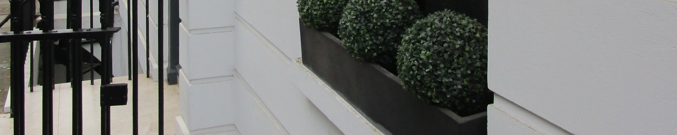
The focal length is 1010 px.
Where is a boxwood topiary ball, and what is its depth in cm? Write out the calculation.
Pixel: (446, 63)
Edges: (423, 18), (475, 113)
Span in pixels = sqrt((475 - 423)^2 + (113 - 18)^2) = 108 px
True span: about 31.0 cm
Depth = focal length * true span / span in pixels = 1010 * 31.0 / 108 = 289.9 cm
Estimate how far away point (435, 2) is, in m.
3.368
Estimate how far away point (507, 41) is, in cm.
277.9
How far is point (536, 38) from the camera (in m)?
2.690
